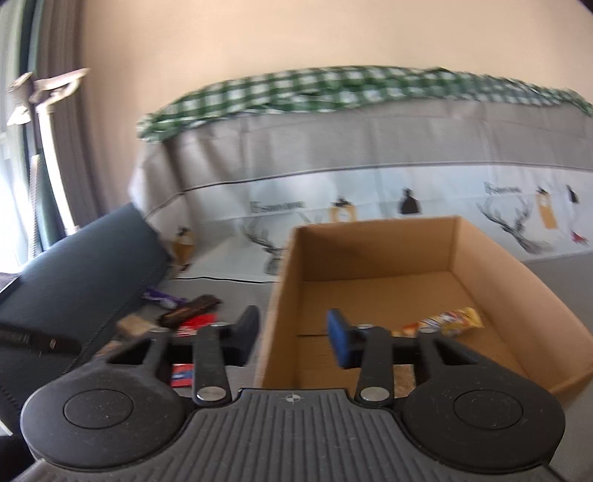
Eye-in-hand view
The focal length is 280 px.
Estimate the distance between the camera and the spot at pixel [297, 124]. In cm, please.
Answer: about 62.9 centimetres
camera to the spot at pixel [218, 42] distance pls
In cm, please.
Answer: about 68.9 centimetres
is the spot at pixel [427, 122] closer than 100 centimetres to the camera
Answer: yes
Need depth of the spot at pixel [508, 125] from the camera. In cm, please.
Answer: about 56.3 centimetres
